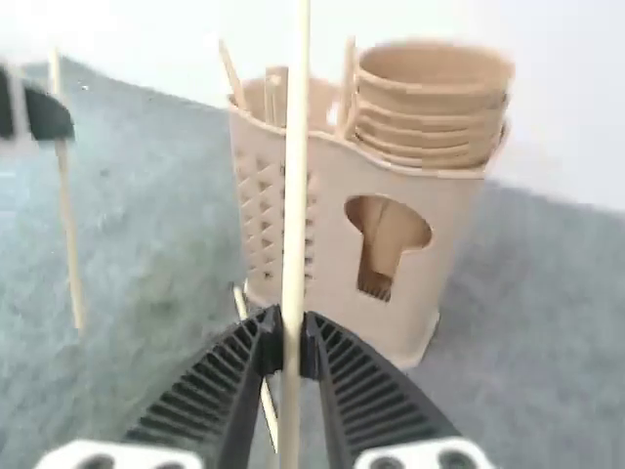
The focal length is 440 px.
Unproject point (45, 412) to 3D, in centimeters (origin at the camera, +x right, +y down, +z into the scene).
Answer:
(-16.1, 10.3, 25.6)

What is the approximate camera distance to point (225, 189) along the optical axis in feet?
1.437

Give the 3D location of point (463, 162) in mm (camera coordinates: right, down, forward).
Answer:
(63, -33, 198)

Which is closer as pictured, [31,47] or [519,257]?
[519,257]

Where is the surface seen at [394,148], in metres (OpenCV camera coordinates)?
(0.033, -0.040, 0.200)

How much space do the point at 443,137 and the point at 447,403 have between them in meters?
0.171

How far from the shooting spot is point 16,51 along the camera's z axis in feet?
2.545

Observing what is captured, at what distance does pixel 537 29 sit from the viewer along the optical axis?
399mm

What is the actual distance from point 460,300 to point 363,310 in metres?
0.101

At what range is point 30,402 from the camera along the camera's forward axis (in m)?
0.261

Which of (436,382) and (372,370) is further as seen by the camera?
(436,382)

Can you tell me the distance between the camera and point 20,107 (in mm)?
195

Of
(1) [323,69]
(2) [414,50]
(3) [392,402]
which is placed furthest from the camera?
(1) [323,69]

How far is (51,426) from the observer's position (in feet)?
0.825

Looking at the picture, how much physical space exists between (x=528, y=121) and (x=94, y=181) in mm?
443

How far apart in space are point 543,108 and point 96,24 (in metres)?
0.616

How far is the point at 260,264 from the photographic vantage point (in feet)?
0.990

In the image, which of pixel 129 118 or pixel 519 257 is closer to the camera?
pixel 519 257

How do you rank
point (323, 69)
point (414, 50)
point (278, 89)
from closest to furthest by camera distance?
point (414, 50), point (278, 89), point (323, 69)

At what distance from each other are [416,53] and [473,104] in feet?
0.209

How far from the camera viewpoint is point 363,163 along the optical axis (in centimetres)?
21.2

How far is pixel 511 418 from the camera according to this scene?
26.9cm

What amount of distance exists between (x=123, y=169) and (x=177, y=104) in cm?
17.3
